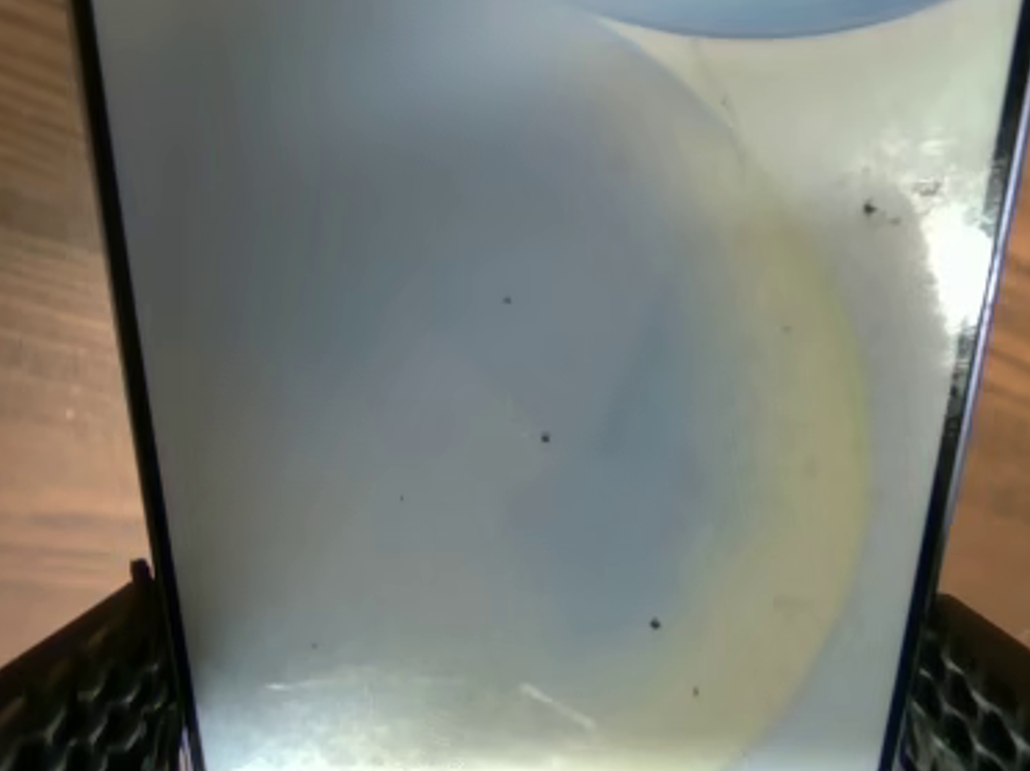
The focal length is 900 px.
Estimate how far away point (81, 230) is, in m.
0.184
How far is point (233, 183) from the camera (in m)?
0.072
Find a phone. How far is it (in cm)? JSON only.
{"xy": [556, 84], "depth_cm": 6.9}
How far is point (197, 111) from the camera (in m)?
0.070
